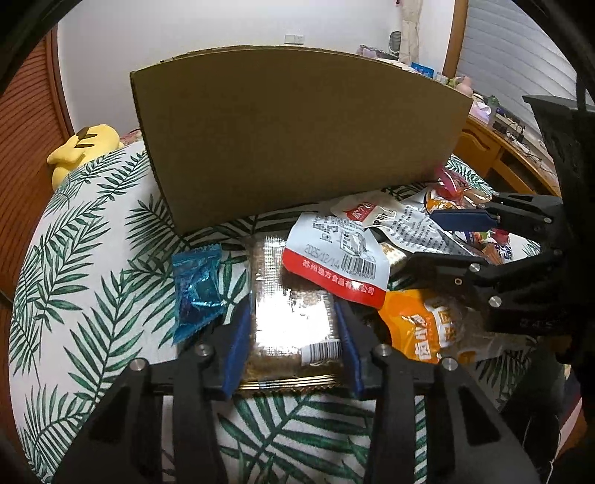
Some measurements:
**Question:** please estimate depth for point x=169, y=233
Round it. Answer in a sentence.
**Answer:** The camera sees point x=169, y=233 at a depth of 16 cm.

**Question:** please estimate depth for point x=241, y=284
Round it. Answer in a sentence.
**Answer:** The camera sees point x=241, y=284 at a depth of 14 cm.

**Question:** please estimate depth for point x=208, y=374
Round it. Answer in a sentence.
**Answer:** The camera sees point x=208, y=374 at a depth of 6 cm.

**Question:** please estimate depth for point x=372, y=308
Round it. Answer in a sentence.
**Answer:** The camera sees point x=372, y=308 at a depth of 13 cm.

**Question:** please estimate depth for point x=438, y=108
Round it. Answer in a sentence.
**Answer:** The camera sees point x=438, y=108 at a depth of 15 cm.

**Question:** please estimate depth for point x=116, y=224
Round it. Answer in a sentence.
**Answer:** The camera sees point x=116, y=224 at a depth of 16 cm.

